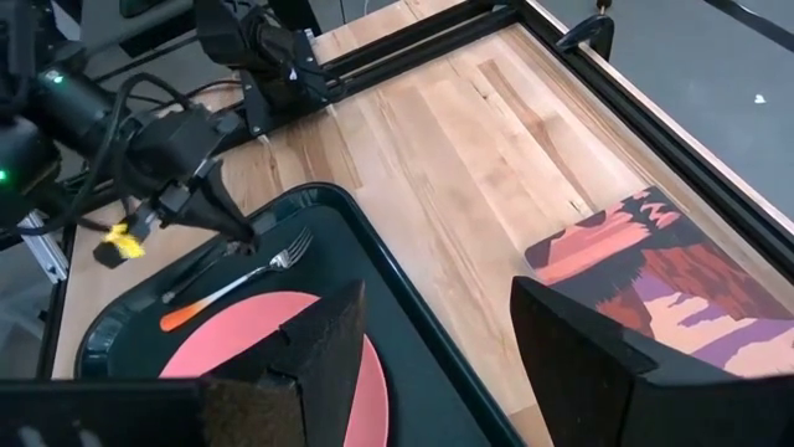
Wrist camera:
From the camera's view, does the orange handle add to the count of things on the gripper's right side? No.
Would swinging the camera left bring the orange handle closer to the middle of the image? Yes.
